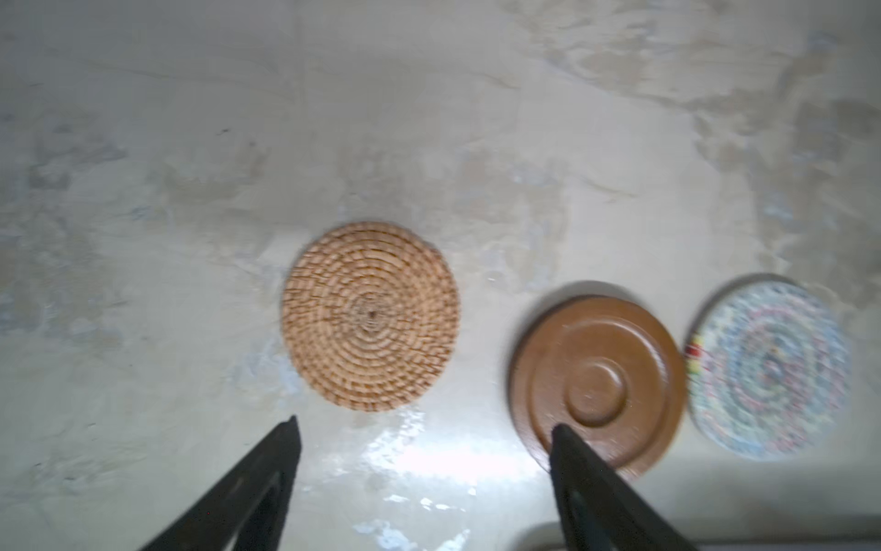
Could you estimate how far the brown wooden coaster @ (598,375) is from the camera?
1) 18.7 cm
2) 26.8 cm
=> 1) 18.7 cm
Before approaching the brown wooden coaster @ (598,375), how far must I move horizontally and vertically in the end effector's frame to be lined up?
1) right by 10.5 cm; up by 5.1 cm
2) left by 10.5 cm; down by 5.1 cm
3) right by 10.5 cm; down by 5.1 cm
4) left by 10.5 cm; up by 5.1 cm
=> 3) right by 10.5 cm; down by 5.1 cm
